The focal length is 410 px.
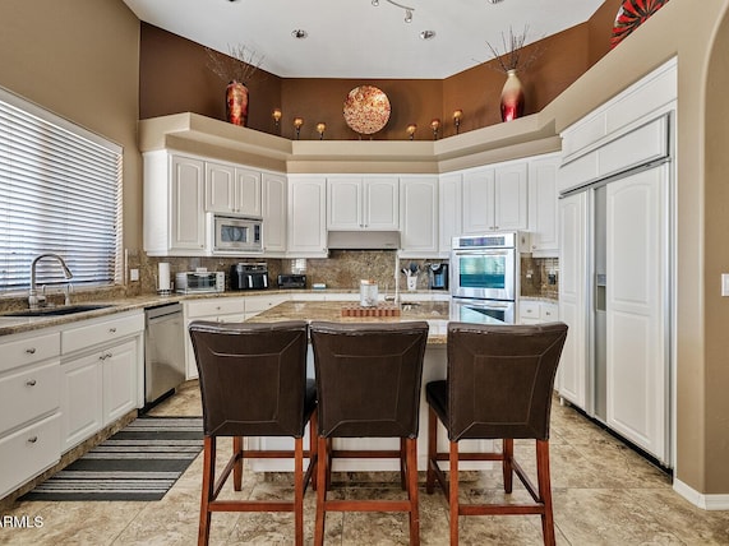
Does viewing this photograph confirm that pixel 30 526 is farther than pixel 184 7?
No

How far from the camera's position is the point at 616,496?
85.3 inches

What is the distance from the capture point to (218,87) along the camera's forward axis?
4.74 m

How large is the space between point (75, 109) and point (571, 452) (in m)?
4.42

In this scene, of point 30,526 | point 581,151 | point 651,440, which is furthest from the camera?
point 581,151

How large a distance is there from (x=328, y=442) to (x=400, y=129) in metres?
4.28

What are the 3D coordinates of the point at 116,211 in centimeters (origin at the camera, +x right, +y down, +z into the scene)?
(-233, -58, 387)

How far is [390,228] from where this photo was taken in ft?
16.9

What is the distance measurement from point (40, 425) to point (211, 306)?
6.49 feet

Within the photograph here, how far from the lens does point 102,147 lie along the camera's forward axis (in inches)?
143

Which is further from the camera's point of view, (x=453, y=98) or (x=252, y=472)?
(x=453, y=98)

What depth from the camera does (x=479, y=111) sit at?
197 inches

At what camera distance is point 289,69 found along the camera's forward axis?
16.9ft

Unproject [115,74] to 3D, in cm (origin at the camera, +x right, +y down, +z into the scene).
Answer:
(-228, -182, 377)

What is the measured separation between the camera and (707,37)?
6.55 ft

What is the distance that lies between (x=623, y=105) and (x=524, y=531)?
8.39 feet

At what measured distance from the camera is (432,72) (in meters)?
5.19

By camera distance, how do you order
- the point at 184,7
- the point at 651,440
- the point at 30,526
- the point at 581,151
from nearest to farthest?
the point at 30,526
the point at 651,440
the point at 581,151
the point at 184,7

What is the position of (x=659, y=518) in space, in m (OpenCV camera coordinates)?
(1.40, 1.17, 1.98)

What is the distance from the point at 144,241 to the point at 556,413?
13.6 ft

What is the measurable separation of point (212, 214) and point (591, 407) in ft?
12.9

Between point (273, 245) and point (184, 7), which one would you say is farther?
point (273, 245)

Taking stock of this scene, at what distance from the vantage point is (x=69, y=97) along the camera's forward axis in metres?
3.18
